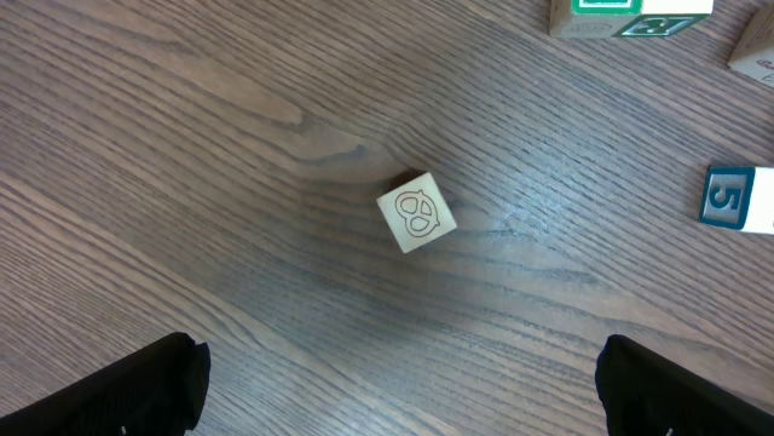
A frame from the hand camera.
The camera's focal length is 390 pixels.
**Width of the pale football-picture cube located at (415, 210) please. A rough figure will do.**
1 in

